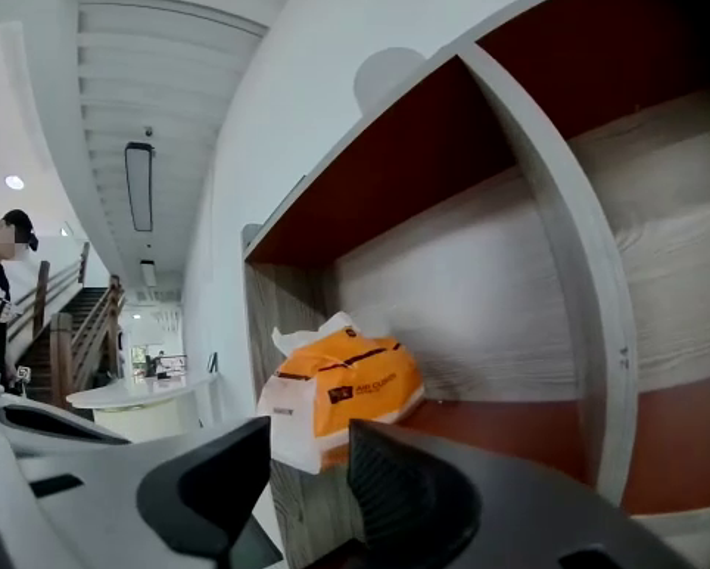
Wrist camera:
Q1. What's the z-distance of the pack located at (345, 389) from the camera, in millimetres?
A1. 139 mm

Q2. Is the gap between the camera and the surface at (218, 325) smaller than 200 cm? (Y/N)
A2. Y

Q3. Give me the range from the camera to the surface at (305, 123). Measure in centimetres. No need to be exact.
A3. 45 cm

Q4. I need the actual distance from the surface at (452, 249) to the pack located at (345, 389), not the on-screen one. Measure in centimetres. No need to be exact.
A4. 17 cm

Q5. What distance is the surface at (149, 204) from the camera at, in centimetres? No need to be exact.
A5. 146 cm

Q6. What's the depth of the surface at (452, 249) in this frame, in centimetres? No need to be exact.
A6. 22 cm

